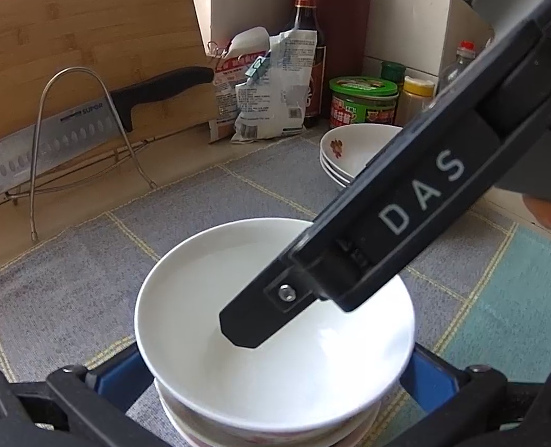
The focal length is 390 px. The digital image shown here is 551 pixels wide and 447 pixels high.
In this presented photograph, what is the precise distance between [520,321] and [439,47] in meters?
0.454

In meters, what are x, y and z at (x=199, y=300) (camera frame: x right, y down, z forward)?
(-0.033, 0.033, 0.167)

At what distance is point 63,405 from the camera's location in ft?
0.245

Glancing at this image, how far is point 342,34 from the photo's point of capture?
0.564 metres

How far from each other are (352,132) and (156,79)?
0.238 m

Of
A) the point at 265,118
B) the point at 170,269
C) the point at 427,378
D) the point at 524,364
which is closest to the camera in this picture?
the point at 427,378

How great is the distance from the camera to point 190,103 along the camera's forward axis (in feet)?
1.422

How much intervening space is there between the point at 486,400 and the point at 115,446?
8.0 cm

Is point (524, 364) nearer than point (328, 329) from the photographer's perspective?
No

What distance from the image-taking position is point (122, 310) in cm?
26.6

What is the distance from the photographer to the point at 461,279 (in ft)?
1.024

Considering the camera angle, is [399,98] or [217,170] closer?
[217,170]

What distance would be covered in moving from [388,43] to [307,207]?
1.278 ft

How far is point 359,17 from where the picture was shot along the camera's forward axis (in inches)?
22.20

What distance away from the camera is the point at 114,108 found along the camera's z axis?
358 mm

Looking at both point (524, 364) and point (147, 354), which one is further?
point (524, 364)

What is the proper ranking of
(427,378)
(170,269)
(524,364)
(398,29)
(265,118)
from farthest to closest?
(398,29) → (265,118) → (524,364) → (170,269) → (427,378)

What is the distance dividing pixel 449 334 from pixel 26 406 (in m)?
0.269

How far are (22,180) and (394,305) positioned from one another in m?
0.340

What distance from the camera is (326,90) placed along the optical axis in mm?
593

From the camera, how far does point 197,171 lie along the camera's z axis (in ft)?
1.478

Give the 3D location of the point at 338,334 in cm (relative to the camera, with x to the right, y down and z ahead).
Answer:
(2.8, 5.0, 17.1)

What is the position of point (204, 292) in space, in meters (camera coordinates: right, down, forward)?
(-0.032, 0.031, 0.172)
